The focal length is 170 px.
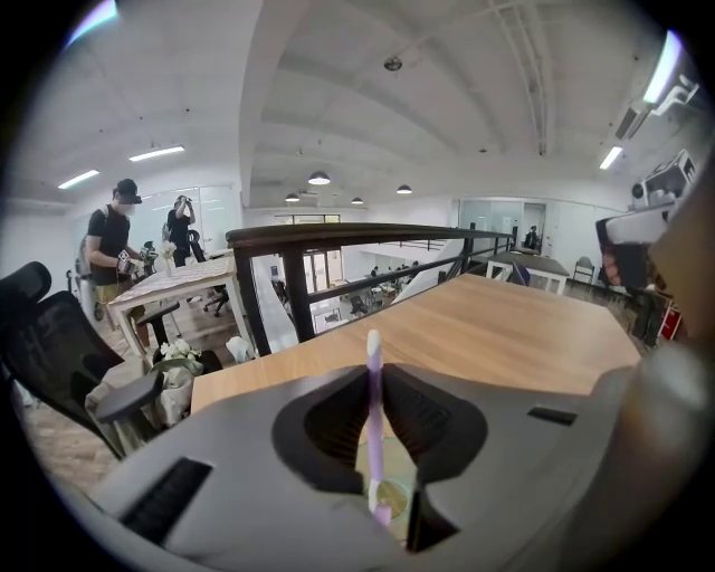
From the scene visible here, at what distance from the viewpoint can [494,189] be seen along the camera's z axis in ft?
14.835

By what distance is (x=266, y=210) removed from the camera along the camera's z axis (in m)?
6.154

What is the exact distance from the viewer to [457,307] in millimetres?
631

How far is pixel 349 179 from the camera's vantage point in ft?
21.920

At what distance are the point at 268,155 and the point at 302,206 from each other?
290.5 cm

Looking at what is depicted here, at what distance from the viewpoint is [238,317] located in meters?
1.302

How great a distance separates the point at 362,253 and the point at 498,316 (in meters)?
7.966

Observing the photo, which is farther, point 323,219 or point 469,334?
point 323,219

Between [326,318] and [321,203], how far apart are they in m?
4.962

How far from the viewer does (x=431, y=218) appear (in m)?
6.742

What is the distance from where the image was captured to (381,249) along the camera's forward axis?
26.256ft

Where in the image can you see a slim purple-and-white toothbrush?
(372, 413)

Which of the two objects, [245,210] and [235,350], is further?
[245,210]

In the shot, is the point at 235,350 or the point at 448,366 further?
the point at 235,350

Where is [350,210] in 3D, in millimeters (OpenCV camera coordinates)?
(-666, -3522, 7793)

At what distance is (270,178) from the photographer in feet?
18.057

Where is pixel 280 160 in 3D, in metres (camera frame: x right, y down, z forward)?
(-2.759, -4.087, 4.545)

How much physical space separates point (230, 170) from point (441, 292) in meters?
5.781

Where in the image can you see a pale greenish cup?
[391,492]
